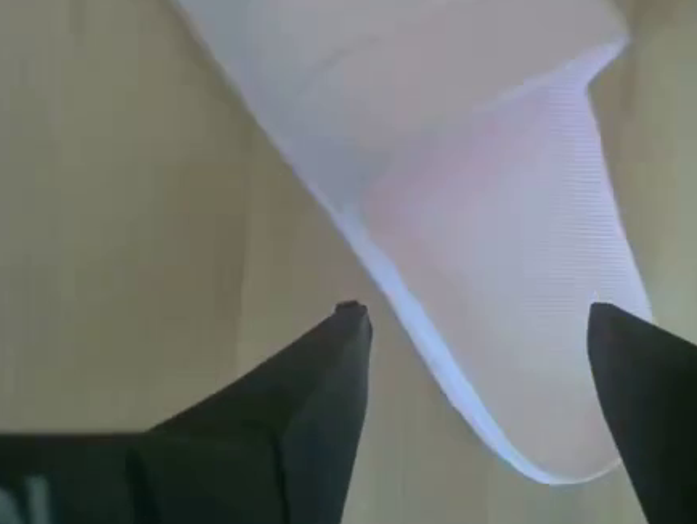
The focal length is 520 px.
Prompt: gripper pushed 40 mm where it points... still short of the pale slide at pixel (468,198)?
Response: yes

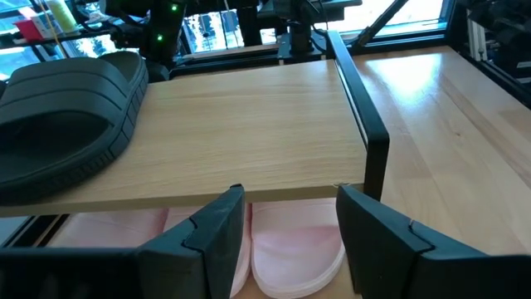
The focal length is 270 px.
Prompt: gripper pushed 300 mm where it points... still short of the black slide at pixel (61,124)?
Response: no

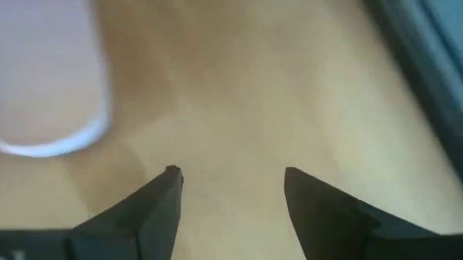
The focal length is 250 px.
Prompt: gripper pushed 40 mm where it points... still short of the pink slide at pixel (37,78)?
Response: yes

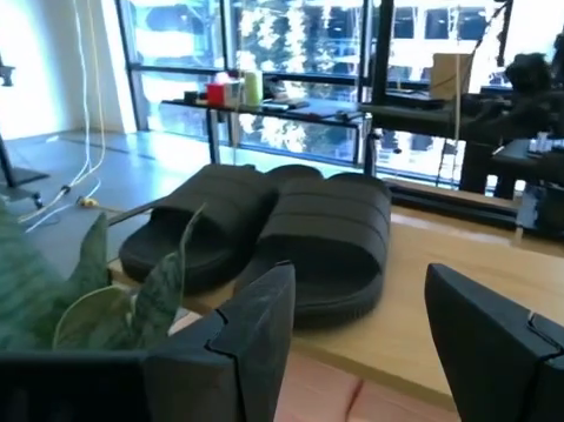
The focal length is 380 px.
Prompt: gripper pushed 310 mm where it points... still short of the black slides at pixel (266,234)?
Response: no

